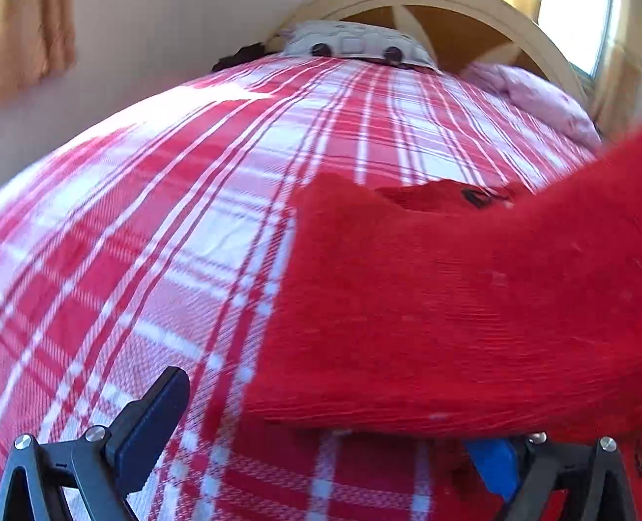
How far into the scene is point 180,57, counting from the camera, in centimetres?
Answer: 133.0 centimetres from the camera.
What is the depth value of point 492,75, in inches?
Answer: Maybe 37.1 inches.
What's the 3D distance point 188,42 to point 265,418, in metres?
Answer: About 2.000 metres, straight-line.
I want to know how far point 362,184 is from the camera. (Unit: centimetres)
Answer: Its depth is about 24.2 centimetres.
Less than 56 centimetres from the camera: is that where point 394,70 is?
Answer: no
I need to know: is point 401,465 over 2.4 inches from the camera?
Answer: yes
